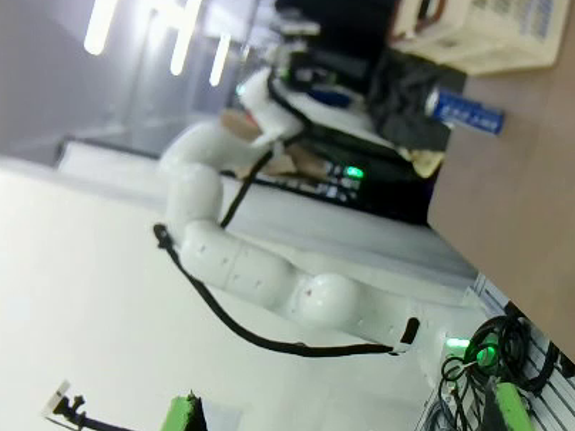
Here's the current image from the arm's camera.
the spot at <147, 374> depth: 1.72 m
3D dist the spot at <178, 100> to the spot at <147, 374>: 1.50 m
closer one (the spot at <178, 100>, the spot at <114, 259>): The spot at <114, 259>
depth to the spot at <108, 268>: 1.64 m
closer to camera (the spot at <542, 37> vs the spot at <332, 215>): The spot at <542, 37>
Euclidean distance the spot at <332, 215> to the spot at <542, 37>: 1.21 m
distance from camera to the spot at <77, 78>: 2.15 m
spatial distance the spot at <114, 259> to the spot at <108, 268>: 0.04 m
